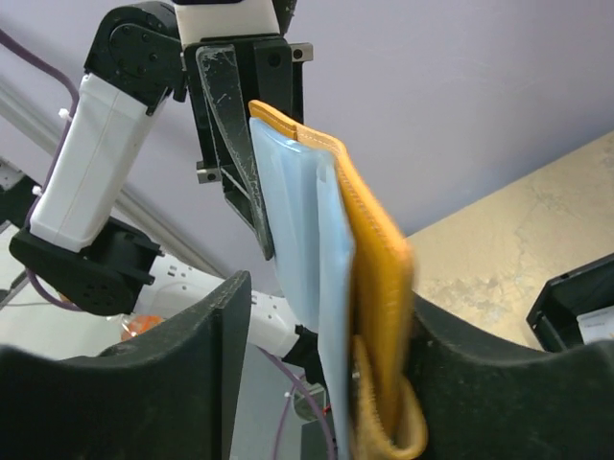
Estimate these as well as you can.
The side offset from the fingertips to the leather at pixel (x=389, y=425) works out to 20mm right.
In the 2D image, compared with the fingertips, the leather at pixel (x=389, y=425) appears lower.
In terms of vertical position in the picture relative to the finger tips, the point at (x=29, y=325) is further down.
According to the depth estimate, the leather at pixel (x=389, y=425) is 94mm from the camera.
